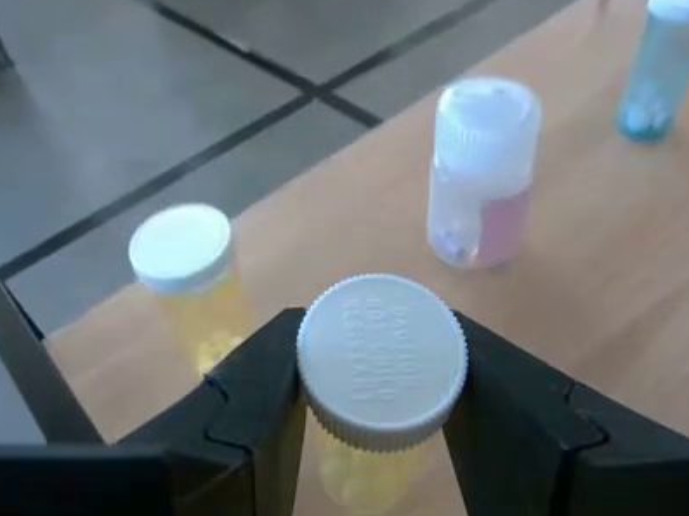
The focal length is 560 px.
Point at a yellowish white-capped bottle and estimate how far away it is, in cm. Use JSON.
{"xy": [379, 363], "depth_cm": 8.7}
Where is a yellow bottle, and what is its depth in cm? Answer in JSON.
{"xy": [183, 266], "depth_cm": 14.0}
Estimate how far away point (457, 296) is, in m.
0.199
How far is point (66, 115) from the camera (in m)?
2.169
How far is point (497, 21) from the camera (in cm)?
237.8
